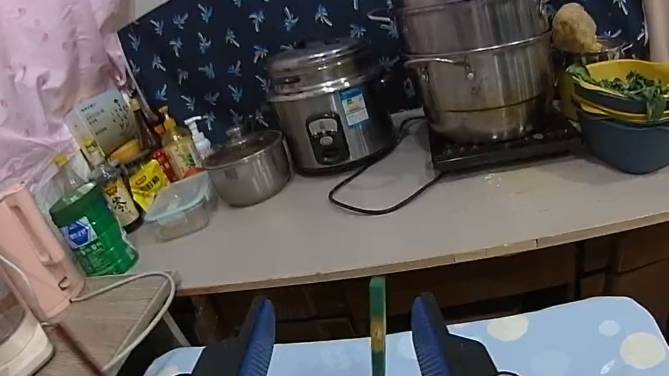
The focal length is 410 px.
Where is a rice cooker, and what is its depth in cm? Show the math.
Pixel: (327, 97)
Edges: (276, 115), (382, 94)
Apparent span = √((382 - 276)² + (115 - 94)²) = 108 px
Real span ≈ 22.3 cm
Distance = focal length × real span / apparent span = 410 × 22.3 / 108 = 84.7 cm
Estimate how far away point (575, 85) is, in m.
0.587
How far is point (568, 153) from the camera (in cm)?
66.9
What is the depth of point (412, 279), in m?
0.647
